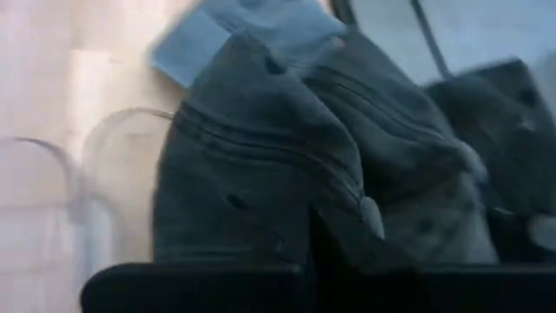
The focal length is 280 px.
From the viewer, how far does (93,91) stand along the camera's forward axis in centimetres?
28.2

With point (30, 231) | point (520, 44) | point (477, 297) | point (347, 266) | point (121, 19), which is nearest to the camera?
point (477, 297)

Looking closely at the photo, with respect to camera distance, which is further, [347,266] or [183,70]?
[183,70]

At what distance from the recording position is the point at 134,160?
0.27 metres

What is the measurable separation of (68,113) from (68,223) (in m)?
0.11

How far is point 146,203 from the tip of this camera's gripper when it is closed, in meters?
0.20

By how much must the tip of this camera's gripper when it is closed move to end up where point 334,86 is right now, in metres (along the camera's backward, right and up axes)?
(-0.043, 0.019, 0.058)

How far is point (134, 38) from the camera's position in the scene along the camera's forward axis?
0.31 metres

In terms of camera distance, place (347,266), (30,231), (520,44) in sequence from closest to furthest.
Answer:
(347,266) < (30,231) < (520,44)

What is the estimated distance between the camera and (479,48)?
5.751 feet

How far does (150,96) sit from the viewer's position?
0.29 metres

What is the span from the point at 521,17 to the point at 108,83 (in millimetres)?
2676

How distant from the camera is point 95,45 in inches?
11.89

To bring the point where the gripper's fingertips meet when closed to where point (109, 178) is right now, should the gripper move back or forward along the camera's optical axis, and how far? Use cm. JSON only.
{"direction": "forward", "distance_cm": 14.6}

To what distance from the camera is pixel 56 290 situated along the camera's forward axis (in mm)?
218

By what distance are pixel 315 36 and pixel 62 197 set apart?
30.1 centimetres

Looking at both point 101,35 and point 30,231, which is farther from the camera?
point 101,35

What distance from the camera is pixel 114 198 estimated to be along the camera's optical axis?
250 millimetres

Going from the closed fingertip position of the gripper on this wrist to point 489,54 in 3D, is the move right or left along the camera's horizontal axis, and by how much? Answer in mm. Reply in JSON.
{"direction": "right", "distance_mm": 1328}

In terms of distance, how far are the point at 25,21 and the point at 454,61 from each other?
1.96m

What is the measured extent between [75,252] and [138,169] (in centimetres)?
8.5

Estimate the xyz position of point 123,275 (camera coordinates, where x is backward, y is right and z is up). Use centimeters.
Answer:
(-3.4, -1.9, -1.4)

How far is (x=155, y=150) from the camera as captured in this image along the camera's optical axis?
0.27 meters

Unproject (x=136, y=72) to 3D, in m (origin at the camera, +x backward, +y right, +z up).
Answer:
(-0.300, -0.154, 0.094)

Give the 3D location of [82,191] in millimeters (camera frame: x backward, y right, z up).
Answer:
(-247, -176, -29)

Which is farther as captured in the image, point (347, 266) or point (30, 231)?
point (30, 231)

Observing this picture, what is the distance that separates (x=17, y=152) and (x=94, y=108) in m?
0.07
